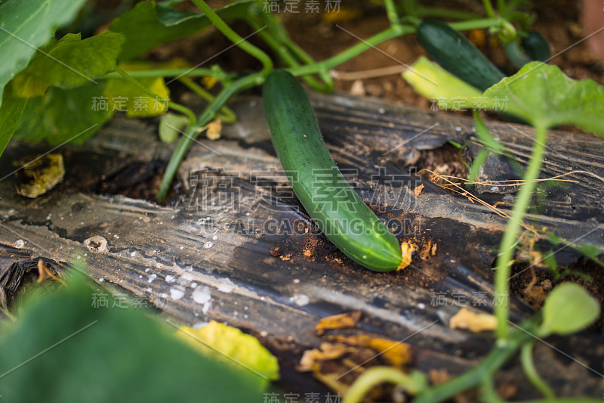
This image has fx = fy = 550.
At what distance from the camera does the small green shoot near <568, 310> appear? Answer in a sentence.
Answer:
The distance from the camera to the small green shoot near <568, 310> comes out to 31 cm.
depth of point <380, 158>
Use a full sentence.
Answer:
The distance from the camera to point <380, 158> comes out to 49 cm.
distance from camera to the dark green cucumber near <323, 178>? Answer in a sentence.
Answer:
Relative to the camera, the dark green cucumber near <323, 178> sits at a depth of 42 cm.
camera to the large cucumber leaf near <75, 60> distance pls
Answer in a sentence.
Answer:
The range from the camera to the large cucumber leaf near <75, 60> is 41 cm.
